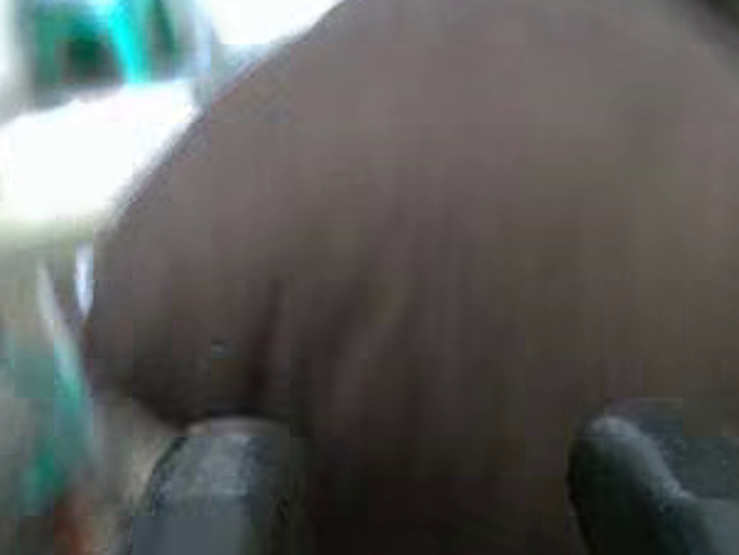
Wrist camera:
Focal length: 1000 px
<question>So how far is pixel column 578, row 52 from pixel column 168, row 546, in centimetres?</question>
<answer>They're about 26.6 cm apart.</answer>
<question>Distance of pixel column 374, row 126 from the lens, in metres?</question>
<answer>Looks like 0.257 m.</answer>
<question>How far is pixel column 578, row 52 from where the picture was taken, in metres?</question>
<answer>The depth is 0.307 m.</answer>
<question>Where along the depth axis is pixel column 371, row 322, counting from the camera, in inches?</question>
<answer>About 8.7 in.</answer>
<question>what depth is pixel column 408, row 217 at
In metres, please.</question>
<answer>About 0.229 m from the camera.</answer>
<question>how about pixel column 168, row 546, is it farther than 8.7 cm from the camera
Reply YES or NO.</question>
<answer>NO</answer>
